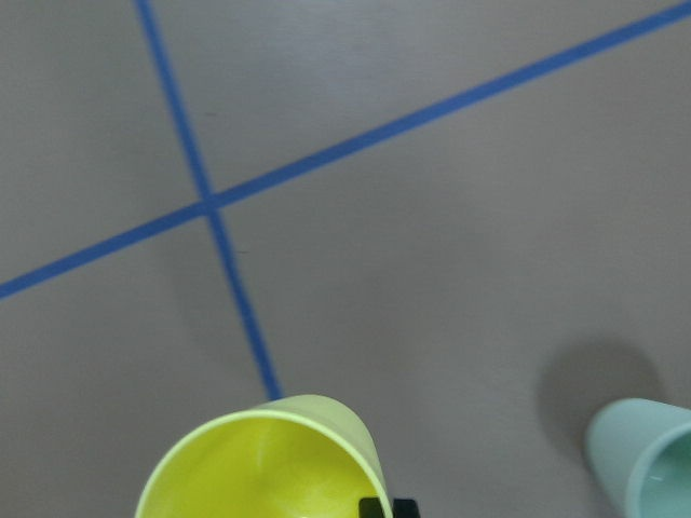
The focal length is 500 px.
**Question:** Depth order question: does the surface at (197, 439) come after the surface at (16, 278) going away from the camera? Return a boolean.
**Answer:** false

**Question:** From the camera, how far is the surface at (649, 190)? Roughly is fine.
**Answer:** The surface at (649, 190) sits about 0.31 meters away.

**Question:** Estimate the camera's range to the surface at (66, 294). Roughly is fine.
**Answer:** 0.34 meters.

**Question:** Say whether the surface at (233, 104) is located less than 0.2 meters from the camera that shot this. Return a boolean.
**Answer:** false

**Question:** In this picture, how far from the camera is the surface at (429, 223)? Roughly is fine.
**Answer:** Close to 0.32 meters.

